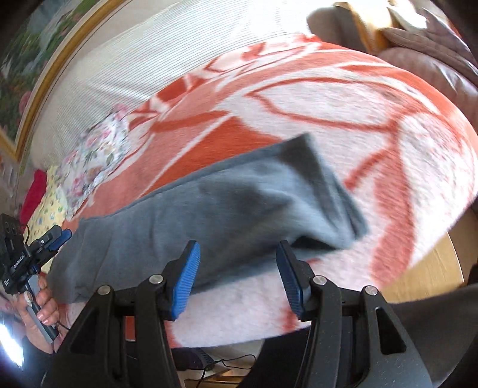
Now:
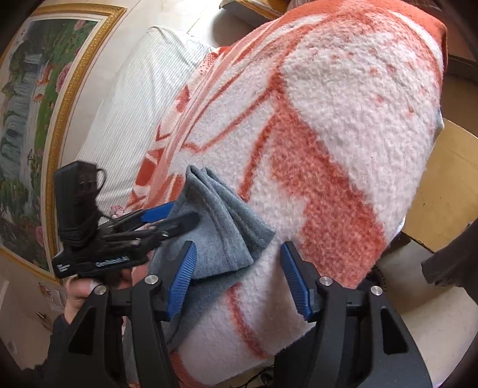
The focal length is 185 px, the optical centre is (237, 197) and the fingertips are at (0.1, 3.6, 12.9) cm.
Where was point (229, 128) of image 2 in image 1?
[337, 124]
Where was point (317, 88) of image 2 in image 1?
[419, 159]
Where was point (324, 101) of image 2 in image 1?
[420, 172]
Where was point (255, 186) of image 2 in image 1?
[358, 190]
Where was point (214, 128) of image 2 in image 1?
[312, 109]
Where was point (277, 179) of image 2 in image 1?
[377, 196]
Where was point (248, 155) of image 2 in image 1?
[357, 162]
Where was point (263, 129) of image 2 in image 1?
[375, 153]
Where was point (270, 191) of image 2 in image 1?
[370, 201]
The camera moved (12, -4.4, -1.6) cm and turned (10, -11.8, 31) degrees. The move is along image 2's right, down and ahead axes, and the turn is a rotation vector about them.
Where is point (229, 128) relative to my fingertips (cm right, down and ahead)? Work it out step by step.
Same point in image 1: (337, 124)
Lens distortion: too large to triangulate
Estimated depth ≈ 20.9 cm
Right of the camera ≈ -1.0 cm
Down from the camera ≈ -8.2 cm
From the fingertips = (right, down, depth) - fingertips = (-1.0, -8.2, 20.9) - (0.1, 3.6, 12.9) = (-1.1, -11.8, 8.0) cm
Between the fingers? no
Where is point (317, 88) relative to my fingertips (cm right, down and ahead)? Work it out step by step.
Same point in image 1: (419, 159)
Lens distortion: too large to triangulate
Estimated depth ≈ 11.7 cm
Right of the camera ≈ 6.3 cm
Down from the camera ≈ -8.6 cm
From the fingertips = (right, down, depth) - fingertips = (6.3, -8.6, 11.7) - (0.1, 3.6, 12.9) = (6.2, -12.2, -1.2) cm
Between the fingers? no
